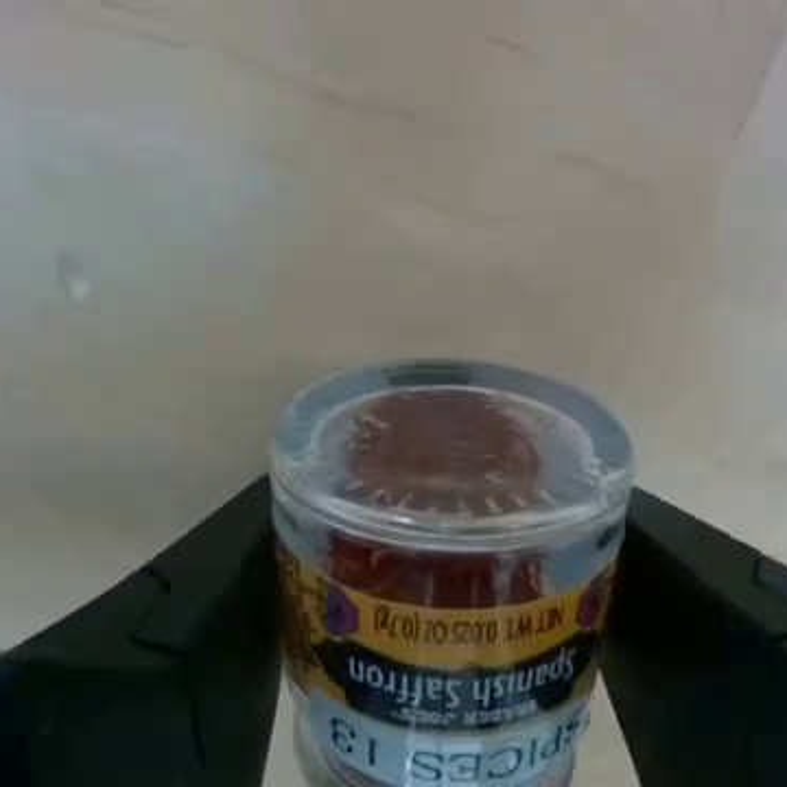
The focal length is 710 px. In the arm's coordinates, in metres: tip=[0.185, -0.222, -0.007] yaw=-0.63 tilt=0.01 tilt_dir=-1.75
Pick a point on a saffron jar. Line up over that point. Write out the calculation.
Saffron jar: at (451, 569)
Going straight down, the gripper lands at: (443, 509)
Offset right in the image ≈ -0.003 m
Offset up in the image ≈ 0.015 m (as if seen from straight overhead; perspective puts the point's pixel below the landing spot)
Image right, in the arm's axes = (cos(yaw), sin(yaw)) = (cos(-0.63), sin(-0.63)) = (0.808, -0.589)
Image up, in the arm's axes = (-sin(yaw), cos(yaw)) = (0.589, 0.808)
Move = offset right * image right + offset up * image up = -0.003 * (0.808, -0.589) + 0.015 * (0.589, 0.808) = (0.006, 0.014) m
Target = tip + move = (0.185, -0.222) + (0.006, 0.014) = (0.191, -0.208) m
Distance to move = sqrt(0.006^2 + 0.014^2) = 0.015 m
Lined up already (within 0.02 m)? 0.015 < 0.02, so yes
